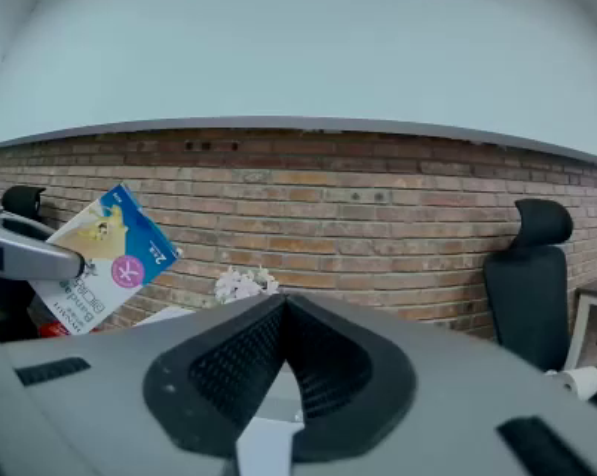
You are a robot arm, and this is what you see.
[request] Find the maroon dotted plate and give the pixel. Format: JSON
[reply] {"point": null}
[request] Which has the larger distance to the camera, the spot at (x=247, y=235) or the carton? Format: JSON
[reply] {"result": "spot at (x=247, y=235)"}
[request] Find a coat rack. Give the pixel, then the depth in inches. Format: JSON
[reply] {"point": null, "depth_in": null}
